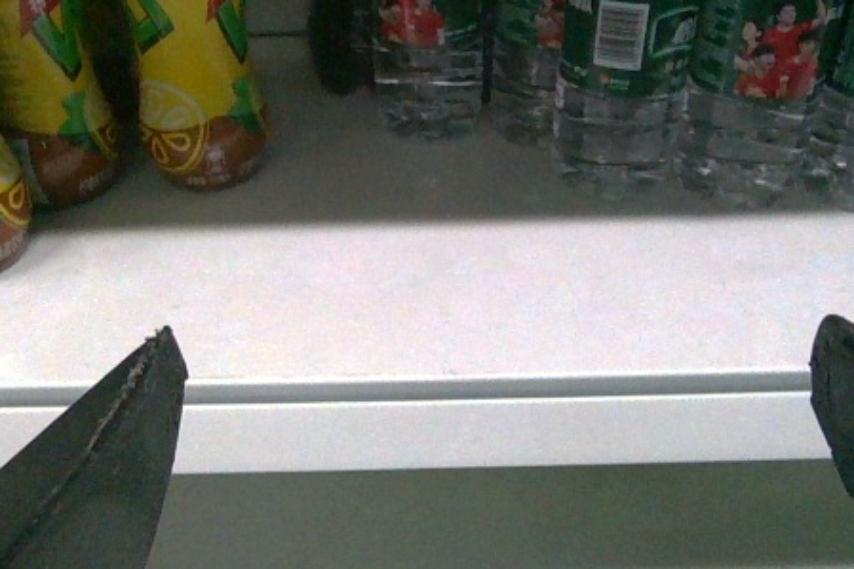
Sideways, where's the white shelf board compared to the fingertips? Answer in a sentence. I'd say 1.9 centimetres left.
